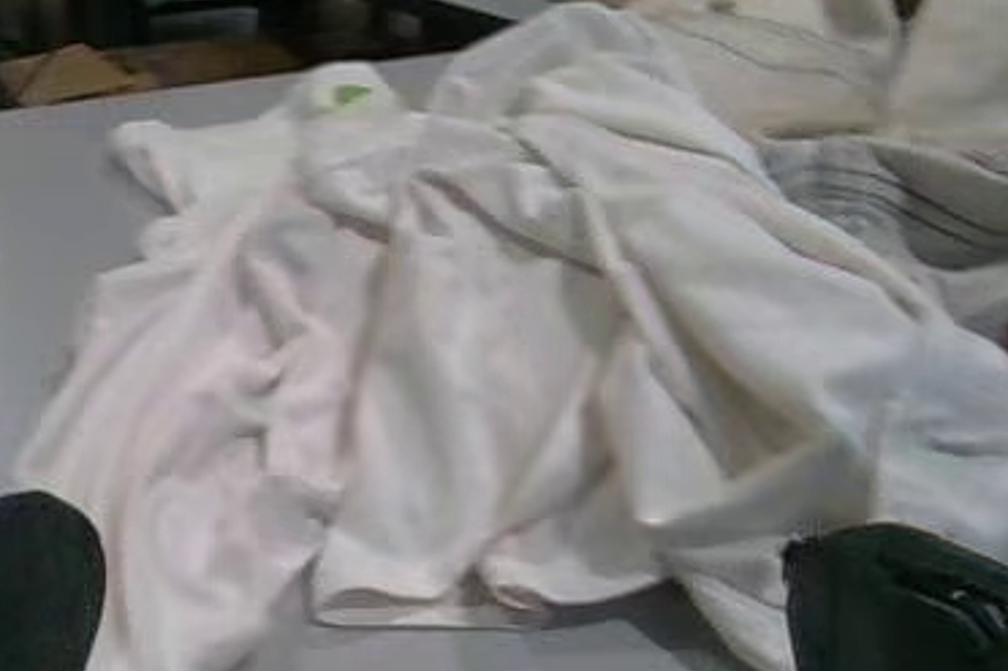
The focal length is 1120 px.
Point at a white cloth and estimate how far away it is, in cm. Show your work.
Location: (504, 354)
Opposite edges: (32, 436), (941, 301)
Size in pixels = √((941 − 32)² + (436 − 301)²) = 919 px
True size ≈ 27.6 cm
Distance = focal length × true size / size in pixels = 1120 × 27.6 / 919 = 33.6 cm
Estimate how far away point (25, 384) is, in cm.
43.3
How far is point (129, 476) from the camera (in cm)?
33.6
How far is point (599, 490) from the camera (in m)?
0.32
